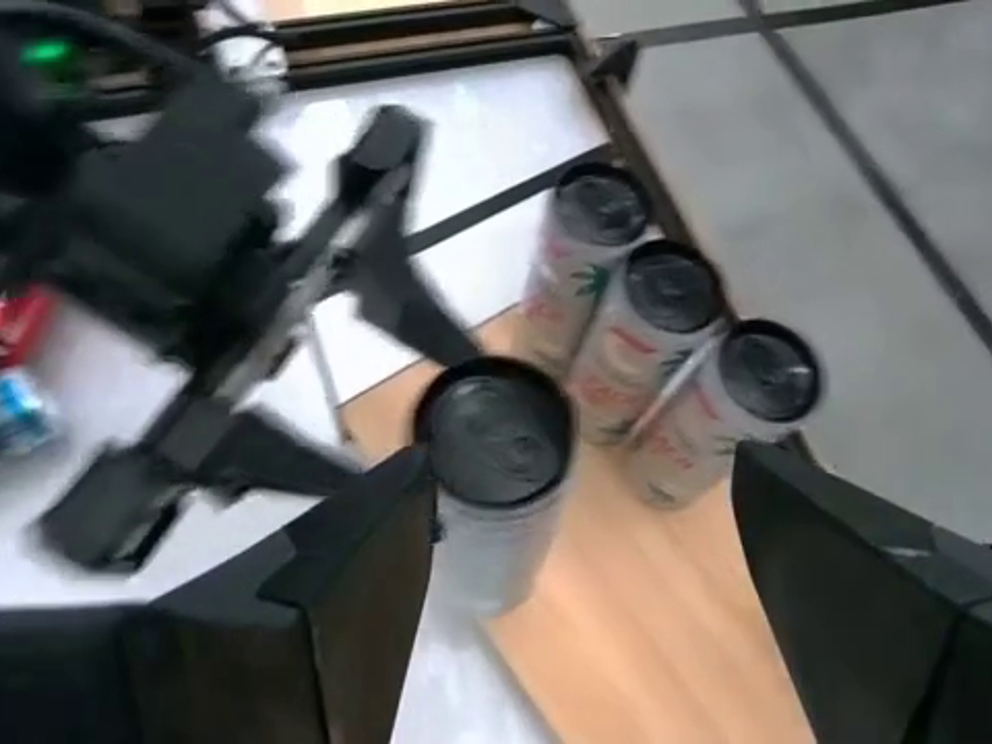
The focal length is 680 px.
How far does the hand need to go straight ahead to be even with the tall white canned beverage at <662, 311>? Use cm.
Approx. 22.0 cm.
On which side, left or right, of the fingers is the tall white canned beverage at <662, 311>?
Right.
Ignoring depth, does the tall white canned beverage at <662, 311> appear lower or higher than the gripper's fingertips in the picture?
Higher.
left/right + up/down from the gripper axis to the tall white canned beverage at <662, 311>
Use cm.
Right: 5.6 cm, then down: 3.0 cm.
